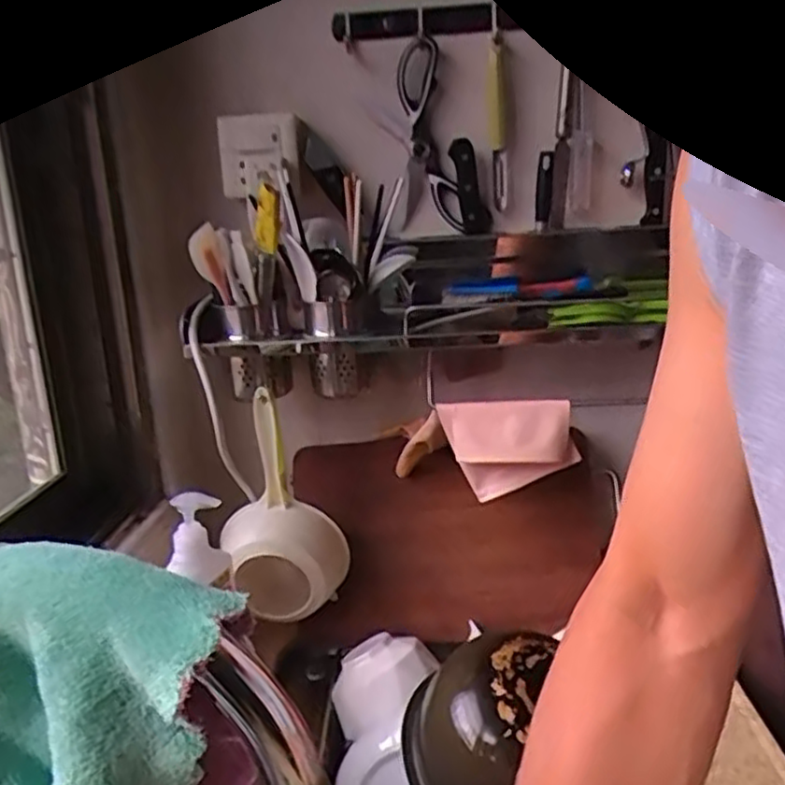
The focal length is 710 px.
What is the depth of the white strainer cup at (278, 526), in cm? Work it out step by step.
Opposite edges: (252, 402), (344, 580)
Physical span across the line of sight ≈ 21.3 cm
Span in the image = √((344 - 252)² + (580 - 402)²) = 200 px
Depth = focal length · physical span / span in the image = 710 · 21.3 / 200 = 75.6 cm
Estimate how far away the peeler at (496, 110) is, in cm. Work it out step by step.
Opposite edges: (494, 30), (500, 213)
Physical span across the line of sight ≈ 20.2 cm
Span in the image = √((500 - 494)² + (213 - 30)²) = 183 px
Depth = focal length · physical span / span in the image = 710 · 20.2 / 183 = 78.4 cm
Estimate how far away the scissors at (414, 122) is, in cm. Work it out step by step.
Opposite edges: (424, 34), (449, 226)
Physical span across the line of sight ≈ 21.9 cm
Span in the image = √((449 - 424)² + (226 - 34)²) = 194 px
Depth = focal length · physical span / span in the image = 710 · 21.9 / 194 = 80.1 cm
